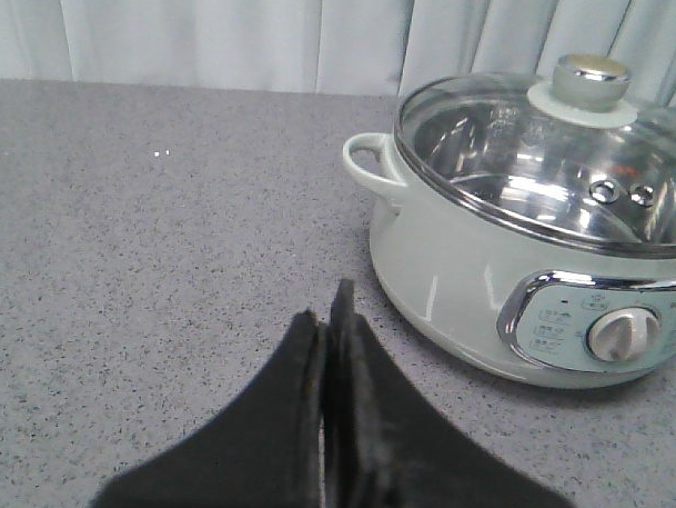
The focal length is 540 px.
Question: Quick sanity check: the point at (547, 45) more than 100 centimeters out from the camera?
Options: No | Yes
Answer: No

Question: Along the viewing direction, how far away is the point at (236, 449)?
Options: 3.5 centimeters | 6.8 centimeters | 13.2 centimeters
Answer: 6.8 centimeters

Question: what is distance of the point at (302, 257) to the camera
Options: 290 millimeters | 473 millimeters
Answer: 473 millimeters

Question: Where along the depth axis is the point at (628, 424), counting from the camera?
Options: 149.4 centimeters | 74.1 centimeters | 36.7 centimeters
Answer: 36.7 centimeters

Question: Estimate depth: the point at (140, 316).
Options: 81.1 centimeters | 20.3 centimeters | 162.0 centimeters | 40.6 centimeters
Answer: 40.6 centimeters

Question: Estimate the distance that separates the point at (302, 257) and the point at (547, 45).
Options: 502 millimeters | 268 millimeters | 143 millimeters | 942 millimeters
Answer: 502 millimeters

